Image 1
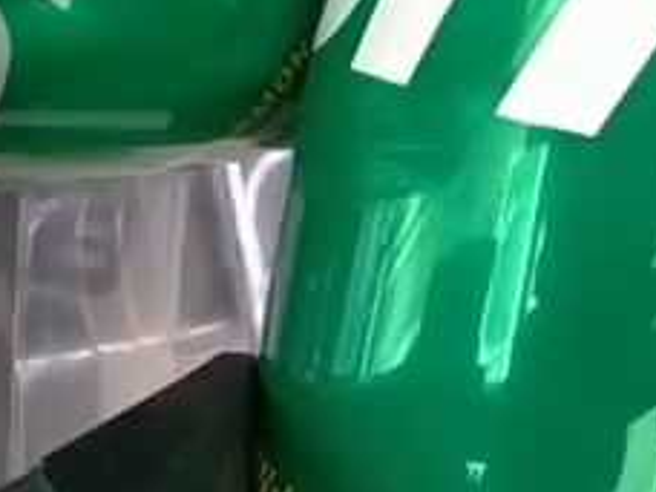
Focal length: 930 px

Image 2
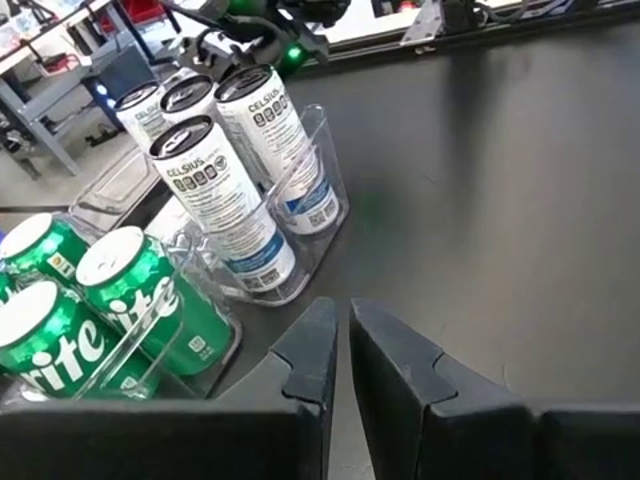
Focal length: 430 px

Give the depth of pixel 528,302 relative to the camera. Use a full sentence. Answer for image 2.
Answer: From where the picture was taken, pixel 528,302 is about 31.1 cm away.
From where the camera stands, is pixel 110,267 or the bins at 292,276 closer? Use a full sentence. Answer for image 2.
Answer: For pixel 110,267 versus the bins at 292,276, closer to the camera is pixel 110,267.
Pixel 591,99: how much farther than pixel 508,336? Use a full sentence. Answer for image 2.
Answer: The front-to-back separation from pixel 508,336 back to pixel 591,99 is 14.6 cm.
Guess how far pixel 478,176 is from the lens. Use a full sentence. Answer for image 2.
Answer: Seen from the camera, pixel 478,176 lies at a depth of 41.9 cm.
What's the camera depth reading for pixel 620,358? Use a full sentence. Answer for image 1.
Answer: The range from the camera to pixel 620,358 is 7.6 cm.
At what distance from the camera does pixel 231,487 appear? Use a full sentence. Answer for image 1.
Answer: Measured from the camera, pixel 231,487 is 9.3 cm away.
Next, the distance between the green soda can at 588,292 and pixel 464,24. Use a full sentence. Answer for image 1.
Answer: The straight-line distance between the green soda can at 588,292 and pixel 464,24 is 2.4 cm.
